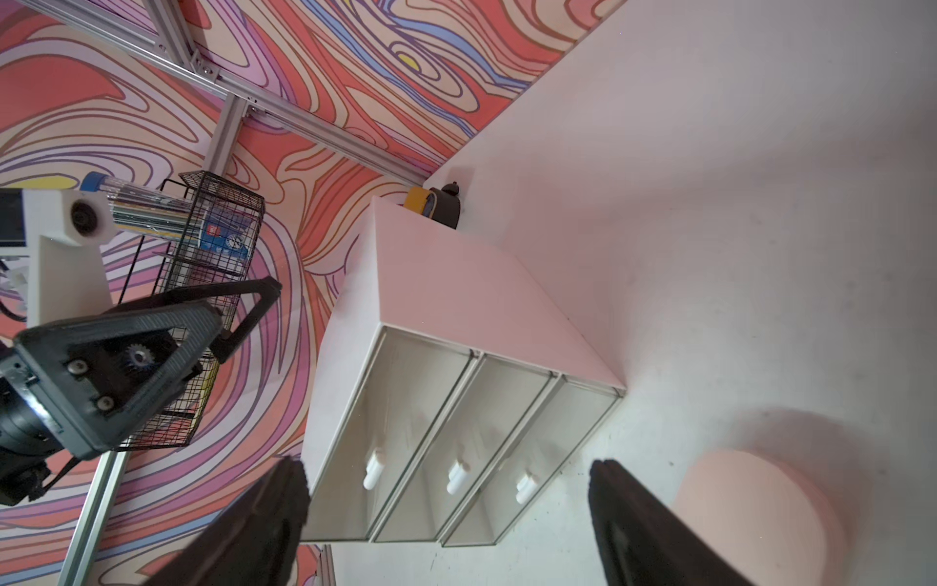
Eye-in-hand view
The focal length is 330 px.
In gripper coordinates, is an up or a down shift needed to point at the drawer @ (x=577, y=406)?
Down.
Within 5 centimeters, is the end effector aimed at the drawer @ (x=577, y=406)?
No.
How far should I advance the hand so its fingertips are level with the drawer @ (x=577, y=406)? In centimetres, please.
7.5 centimeters.
